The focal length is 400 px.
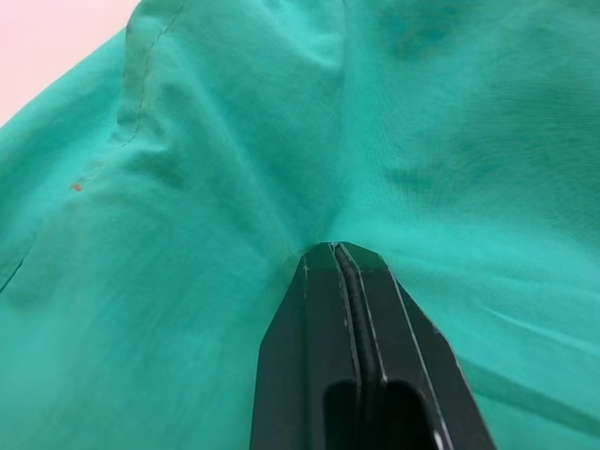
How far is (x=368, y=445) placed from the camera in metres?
0.061

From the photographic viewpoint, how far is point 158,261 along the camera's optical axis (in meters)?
0.080

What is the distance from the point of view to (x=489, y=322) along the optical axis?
3.32 inches

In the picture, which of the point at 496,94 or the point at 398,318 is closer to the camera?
the point at 398,318

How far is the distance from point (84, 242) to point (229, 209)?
3.0 centimetres

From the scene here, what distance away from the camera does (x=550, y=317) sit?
0.084m

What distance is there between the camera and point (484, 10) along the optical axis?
0.097 meters

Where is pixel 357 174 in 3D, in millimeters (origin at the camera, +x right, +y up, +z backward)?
(14, 13, -100)

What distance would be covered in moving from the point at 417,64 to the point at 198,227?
7.0 cm

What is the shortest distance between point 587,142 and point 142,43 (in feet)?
0.353

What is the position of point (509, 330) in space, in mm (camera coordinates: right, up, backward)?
(44, -22, -83)

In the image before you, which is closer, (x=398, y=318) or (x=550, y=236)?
(x=398, y=318)

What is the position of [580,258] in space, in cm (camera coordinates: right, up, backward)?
(6.2, -0.7, -8.8)

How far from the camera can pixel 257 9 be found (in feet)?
0.322

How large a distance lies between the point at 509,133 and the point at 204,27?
0.077 m

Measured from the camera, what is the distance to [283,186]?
0.310 ft

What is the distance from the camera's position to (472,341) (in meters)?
0.082

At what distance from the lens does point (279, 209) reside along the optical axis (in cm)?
9.4

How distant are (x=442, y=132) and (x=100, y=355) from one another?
0.292 ft

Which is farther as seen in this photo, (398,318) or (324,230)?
(324,230)
